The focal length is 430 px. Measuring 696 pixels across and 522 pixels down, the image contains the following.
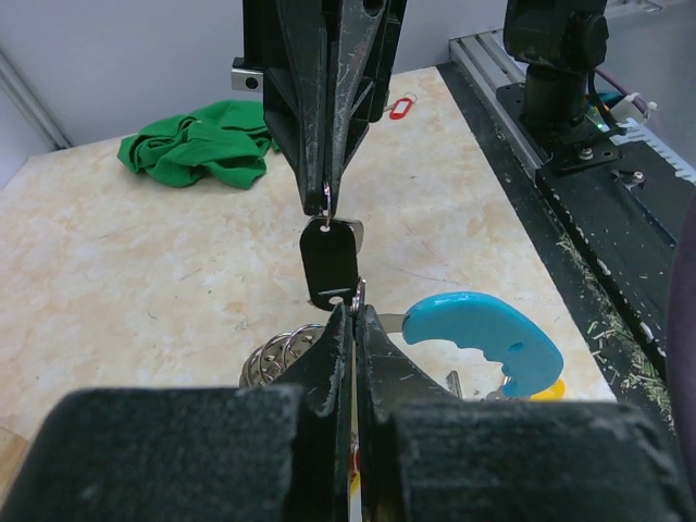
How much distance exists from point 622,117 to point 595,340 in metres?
0.295

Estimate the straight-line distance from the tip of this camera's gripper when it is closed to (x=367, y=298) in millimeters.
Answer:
222

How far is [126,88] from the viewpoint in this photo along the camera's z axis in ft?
2.395

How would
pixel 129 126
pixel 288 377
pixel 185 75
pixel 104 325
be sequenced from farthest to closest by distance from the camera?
pixel 129 126
pixel 185 75
pixel 104 325
pixel 288 377

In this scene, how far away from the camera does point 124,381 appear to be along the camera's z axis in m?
0.358

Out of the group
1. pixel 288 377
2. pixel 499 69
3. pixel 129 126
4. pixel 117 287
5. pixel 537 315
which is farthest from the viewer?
pixel 129 126

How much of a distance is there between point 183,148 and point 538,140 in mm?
419

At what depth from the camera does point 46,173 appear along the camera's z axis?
667mm

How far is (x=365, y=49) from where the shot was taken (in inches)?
6.30

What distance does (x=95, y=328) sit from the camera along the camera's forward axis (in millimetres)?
407

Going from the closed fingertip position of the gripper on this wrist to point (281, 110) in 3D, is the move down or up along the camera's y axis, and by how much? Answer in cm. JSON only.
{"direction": "up", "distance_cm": 9.1}

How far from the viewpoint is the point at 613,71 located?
1.789ft

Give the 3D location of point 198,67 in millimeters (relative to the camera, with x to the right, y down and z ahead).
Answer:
(-262, -327, 712)

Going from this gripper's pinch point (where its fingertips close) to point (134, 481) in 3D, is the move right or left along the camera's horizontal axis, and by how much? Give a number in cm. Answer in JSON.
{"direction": "left", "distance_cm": 1.6}

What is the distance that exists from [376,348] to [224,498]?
0.249 feet

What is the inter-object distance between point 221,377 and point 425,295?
7.13 inches

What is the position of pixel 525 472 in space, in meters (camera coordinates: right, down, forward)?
(0.012, 0.015, 0.030)

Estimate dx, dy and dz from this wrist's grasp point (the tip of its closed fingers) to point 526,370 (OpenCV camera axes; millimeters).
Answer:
(76, 29, 39)

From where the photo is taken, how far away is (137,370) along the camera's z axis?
0.363 meters

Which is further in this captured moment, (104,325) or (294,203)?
(294,203)

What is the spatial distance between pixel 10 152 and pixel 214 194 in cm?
43.1

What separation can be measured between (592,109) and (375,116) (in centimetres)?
38.4

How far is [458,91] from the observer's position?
61.4 centimetres

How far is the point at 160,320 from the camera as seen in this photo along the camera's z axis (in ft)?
1.309

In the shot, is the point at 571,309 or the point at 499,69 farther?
the point at 499,69

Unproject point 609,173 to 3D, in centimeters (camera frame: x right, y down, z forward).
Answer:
(25.2, -8.7, 41.4)
